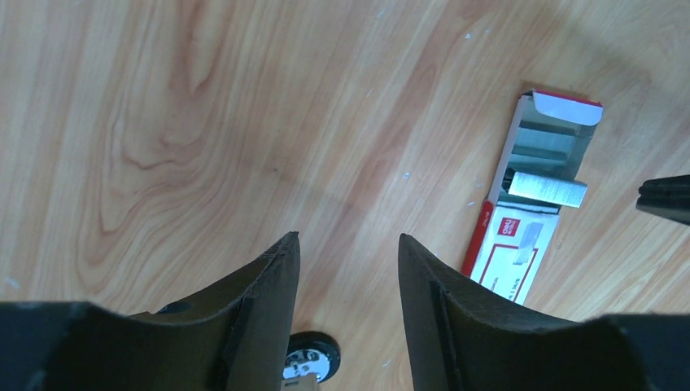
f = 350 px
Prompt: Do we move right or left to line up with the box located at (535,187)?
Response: right

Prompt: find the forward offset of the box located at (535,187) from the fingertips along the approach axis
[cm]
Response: around 3.5cm

